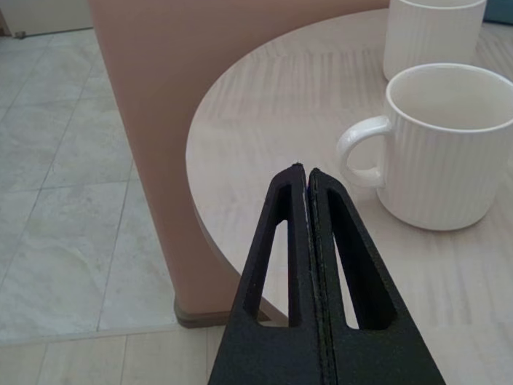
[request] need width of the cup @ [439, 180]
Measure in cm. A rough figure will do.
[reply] 9 cm.
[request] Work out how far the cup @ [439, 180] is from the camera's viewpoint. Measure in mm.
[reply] 312 mm.
